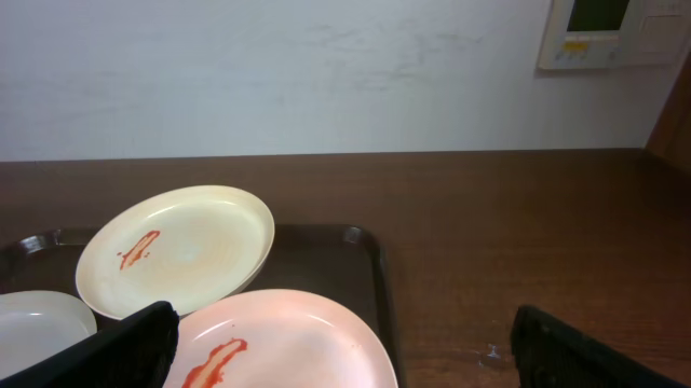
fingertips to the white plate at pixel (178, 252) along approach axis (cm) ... 23.5
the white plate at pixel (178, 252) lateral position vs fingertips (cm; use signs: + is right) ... -17.4
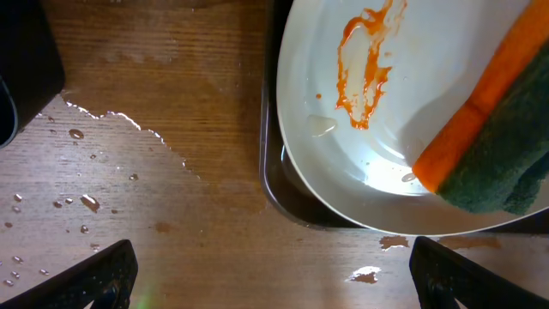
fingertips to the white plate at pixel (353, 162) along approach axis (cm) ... 7.5
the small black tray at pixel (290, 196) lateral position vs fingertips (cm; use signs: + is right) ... +1.0
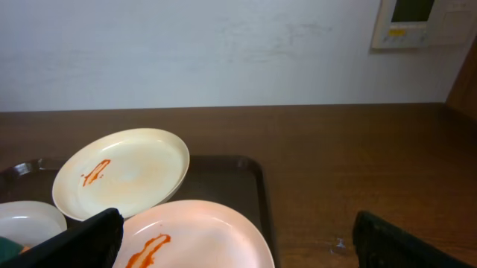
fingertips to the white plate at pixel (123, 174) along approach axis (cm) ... 23.4
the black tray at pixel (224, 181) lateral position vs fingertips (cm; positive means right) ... -1.9
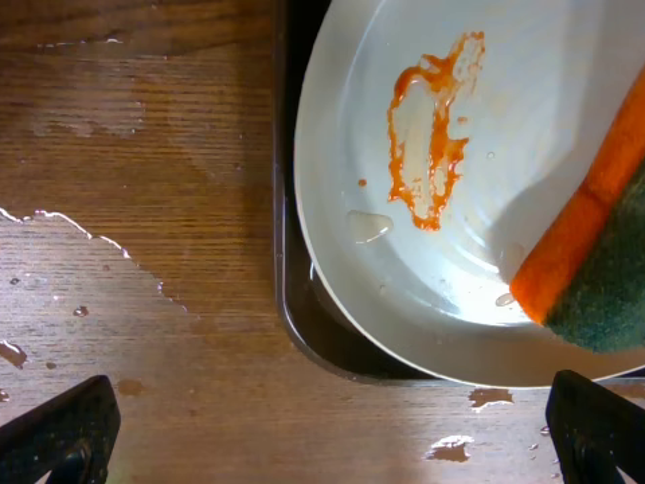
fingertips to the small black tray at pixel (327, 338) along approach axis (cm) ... 7.0
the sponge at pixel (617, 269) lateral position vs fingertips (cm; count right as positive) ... +9.0
